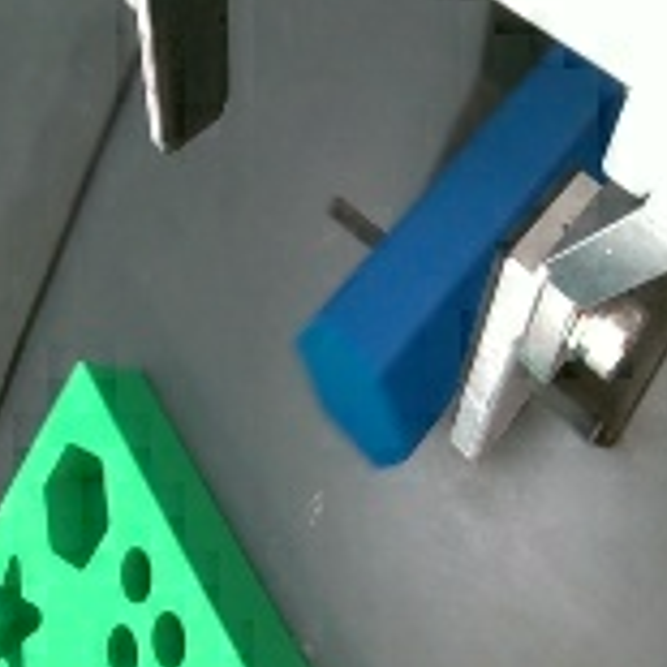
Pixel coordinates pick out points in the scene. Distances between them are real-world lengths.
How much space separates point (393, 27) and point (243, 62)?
93 millimetres

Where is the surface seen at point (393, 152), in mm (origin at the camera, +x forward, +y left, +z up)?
(351, -30, 69)

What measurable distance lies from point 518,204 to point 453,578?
5.73 inches

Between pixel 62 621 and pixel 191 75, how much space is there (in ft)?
0.909

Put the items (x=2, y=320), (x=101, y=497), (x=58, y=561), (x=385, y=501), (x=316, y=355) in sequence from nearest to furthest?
1. (x=316, y=355)
2. (x=385, y=501)
3. (x=58, y=561)
4. (x=101, y=497)
5. (x=2, y=320)

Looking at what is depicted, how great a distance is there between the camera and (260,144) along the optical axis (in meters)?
0.388

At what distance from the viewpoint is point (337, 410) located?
237 mm

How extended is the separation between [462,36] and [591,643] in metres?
0.219

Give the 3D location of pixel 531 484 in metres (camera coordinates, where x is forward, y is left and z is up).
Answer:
(0.306, -0.088, -0.051)

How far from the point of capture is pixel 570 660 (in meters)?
0.291

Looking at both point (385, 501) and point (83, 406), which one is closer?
point (385, 501)

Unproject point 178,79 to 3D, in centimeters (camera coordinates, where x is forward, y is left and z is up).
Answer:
(16.3, 3.8, 4.6)

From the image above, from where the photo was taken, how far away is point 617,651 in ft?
0.931

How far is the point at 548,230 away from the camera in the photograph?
11.3 centimetres

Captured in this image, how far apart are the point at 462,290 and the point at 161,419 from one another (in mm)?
227

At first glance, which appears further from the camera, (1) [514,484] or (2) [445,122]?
(2) [445,122]

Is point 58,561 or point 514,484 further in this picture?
point 58,561

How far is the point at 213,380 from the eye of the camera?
386mm

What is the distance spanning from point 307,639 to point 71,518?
151 millimetres

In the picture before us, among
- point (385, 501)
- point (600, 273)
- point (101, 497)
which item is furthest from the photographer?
point (101, 497)

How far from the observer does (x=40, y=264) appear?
44.5 centimetres

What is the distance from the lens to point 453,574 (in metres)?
0.316

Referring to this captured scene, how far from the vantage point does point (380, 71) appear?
14.13 inches
